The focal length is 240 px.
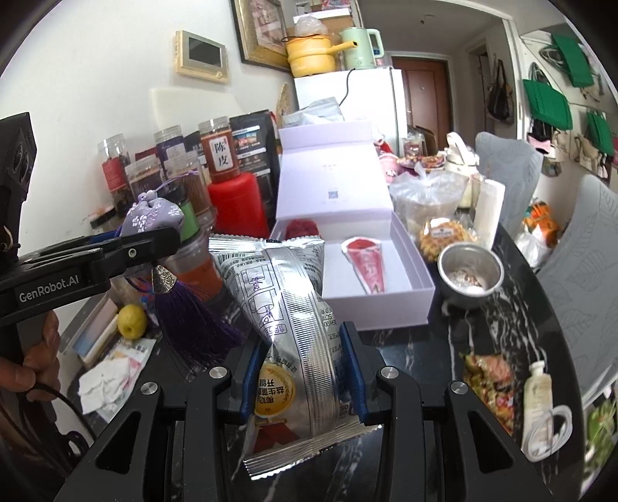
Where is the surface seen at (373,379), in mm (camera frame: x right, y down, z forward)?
(24, 39, 71)

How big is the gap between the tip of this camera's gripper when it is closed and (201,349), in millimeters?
78

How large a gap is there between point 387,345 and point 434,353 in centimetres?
5.8

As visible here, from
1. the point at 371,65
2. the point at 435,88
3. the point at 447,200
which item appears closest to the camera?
the point at 447,200

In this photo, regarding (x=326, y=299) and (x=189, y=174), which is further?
(x=189, y=174)

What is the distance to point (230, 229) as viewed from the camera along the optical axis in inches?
16.25

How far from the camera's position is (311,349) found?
0.282 feet

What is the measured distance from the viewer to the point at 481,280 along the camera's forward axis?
11.08 inches

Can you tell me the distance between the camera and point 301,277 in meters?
0.10

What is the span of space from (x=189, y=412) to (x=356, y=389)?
55 mm

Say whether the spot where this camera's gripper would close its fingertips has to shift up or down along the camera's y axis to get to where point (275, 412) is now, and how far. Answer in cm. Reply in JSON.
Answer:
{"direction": "down", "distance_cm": 2.0}

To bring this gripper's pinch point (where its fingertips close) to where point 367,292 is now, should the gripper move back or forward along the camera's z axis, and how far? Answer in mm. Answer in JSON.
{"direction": "forward", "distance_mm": 195}

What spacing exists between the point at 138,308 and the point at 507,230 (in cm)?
89.9

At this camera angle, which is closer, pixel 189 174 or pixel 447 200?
pixel 189 174

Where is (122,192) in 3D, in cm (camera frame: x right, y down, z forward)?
(-32.9, -12.9, 32.6)

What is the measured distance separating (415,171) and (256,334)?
1.824 ft

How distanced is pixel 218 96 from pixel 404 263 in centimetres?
70.2

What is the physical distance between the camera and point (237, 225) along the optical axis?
0.41 m

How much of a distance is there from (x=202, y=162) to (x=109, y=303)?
13.26 inches

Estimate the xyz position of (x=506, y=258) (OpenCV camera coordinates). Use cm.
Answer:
(38.4, -1.1, 32.9)

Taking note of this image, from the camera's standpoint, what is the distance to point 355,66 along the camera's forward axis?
79.5cm

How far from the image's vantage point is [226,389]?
0.07 metres

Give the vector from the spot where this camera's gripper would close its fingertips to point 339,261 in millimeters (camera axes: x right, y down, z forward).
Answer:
(59, -40, 270)

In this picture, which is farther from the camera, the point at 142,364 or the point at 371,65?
the point at 371,65

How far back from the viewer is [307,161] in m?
0.50

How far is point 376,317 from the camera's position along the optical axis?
26.6cm

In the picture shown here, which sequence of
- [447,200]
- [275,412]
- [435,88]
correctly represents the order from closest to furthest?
[275,412] → [447,200] → [435,88]
